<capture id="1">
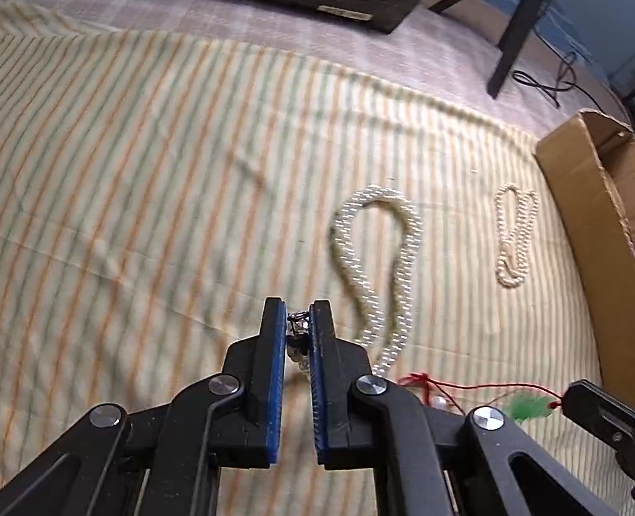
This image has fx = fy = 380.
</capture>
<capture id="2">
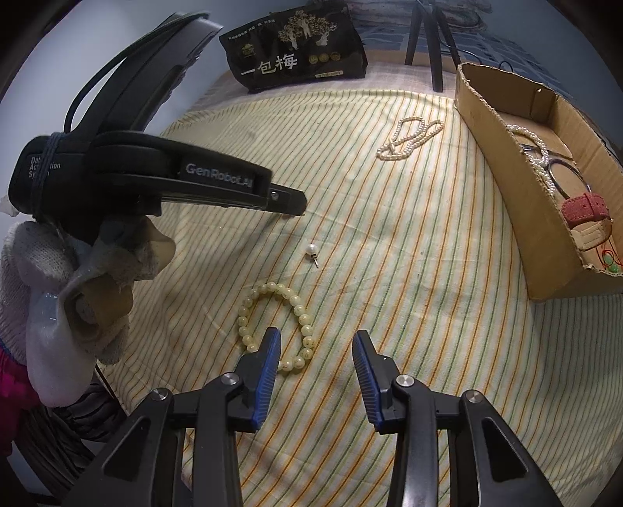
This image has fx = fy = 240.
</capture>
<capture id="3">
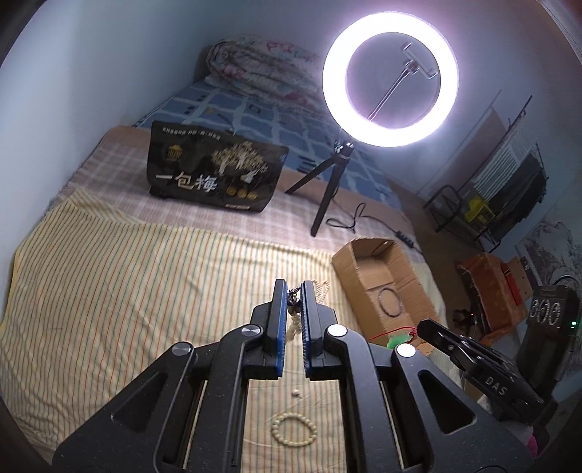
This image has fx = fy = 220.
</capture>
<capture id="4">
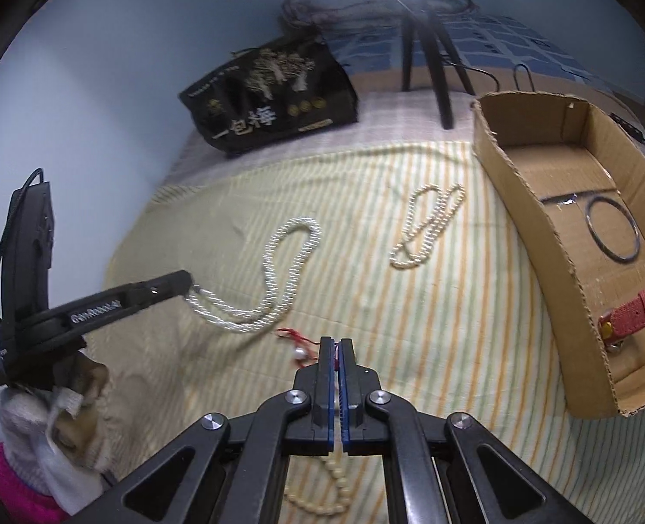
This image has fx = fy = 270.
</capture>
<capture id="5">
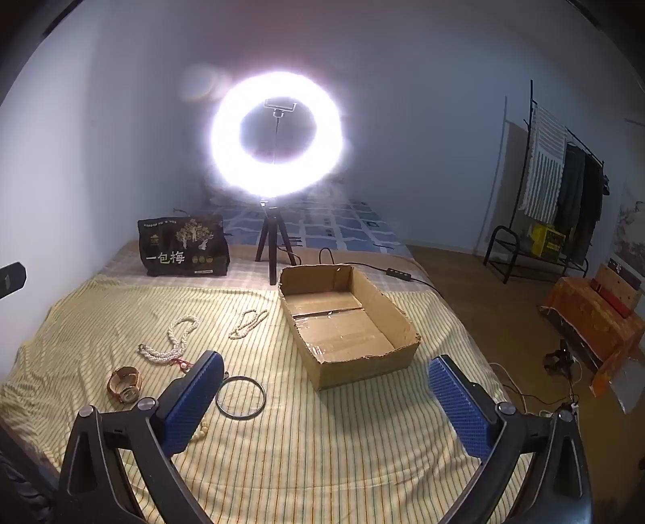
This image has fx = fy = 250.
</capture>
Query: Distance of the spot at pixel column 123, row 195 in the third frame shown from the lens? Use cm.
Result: about 32.0 centimetres
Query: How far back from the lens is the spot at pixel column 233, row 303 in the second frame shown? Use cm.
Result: about 18.0 centimetres
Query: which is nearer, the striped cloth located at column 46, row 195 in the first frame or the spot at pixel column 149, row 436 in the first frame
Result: the spot at pixel column 149, row 436 in the first frame
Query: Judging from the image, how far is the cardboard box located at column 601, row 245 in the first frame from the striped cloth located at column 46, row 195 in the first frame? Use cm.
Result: about 37.5 centimetres
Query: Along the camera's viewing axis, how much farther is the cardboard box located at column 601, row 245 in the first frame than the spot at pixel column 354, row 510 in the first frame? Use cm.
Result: about 8.1 centimetres
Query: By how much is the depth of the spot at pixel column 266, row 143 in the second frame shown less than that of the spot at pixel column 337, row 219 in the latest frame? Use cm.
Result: 93.3 centimetres
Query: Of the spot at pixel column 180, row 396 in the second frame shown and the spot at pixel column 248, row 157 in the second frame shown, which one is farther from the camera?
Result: the spot at pixel column 248, row 157 in the second frame shown
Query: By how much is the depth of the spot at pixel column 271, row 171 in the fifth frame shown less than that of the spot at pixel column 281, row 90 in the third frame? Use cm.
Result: 44.0 centimetres
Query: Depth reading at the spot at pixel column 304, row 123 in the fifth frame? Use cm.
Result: about 44.8 centimetres
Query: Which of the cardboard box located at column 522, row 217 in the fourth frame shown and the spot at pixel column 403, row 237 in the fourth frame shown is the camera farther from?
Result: the spot at pixel column 403, row 237 in the fourth frame shown
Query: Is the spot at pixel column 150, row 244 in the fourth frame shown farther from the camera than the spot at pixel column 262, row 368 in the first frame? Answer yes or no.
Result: yes
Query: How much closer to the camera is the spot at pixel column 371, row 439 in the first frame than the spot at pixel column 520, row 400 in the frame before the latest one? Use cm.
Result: 4.1 centimetres
